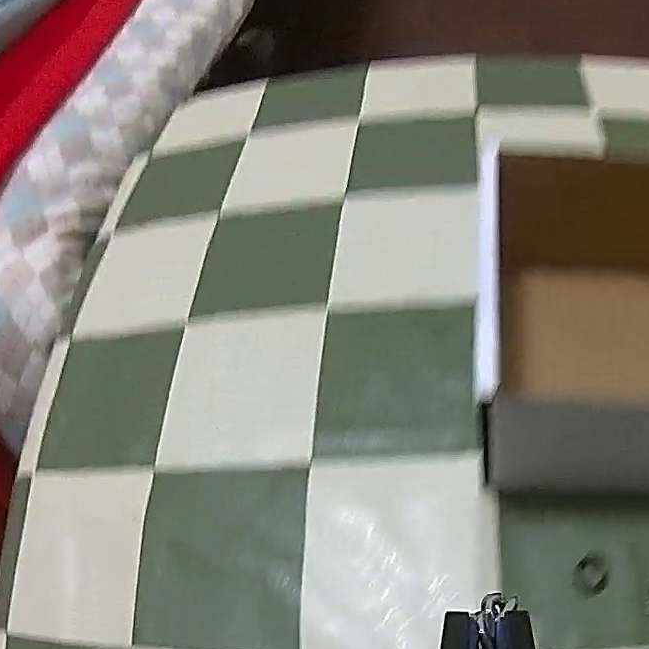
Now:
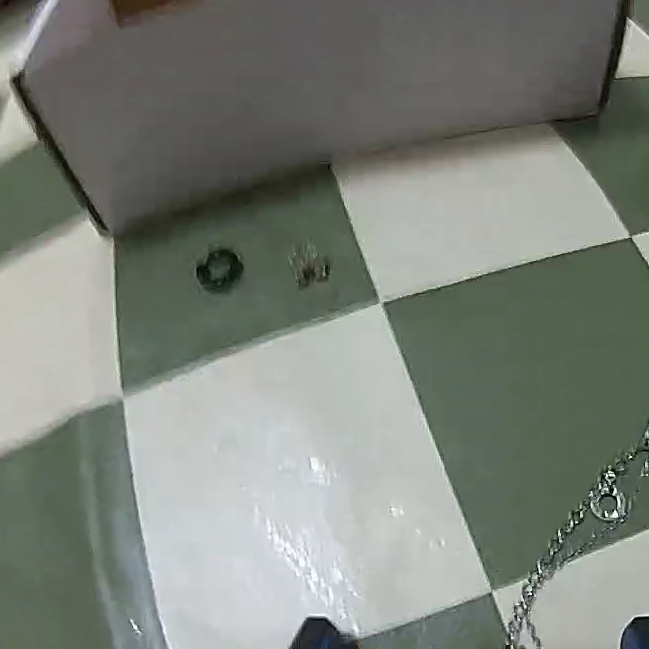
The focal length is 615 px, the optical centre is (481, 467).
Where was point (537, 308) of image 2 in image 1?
out of view
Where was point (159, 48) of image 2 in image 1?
[621, 422]
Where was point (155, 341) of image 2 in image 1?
[531, 618]
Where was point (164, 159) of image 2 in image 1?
[571, 471]
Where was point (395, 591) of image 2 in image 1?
out of view
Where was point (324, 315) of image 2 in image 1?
out of view
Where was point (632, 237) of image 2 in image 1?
out of view
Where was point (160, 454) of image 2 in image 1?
out of view
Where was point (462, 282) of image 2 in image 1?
out of view
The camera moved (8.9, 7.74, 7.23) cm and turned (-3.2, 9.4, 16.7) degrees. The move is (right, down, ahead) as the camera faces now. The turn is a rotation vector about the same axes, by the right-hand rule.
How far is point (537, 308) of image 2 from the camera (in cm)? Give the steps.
Same point in image 1: out of view, so can't triangulate
Depth ≈ 16.2 cm
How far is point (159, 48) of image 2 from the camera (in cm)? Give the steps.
Same point in image 1: (621, 422)
Lens distortion: too large to triangulate
Depth ≈ 11.5 cm
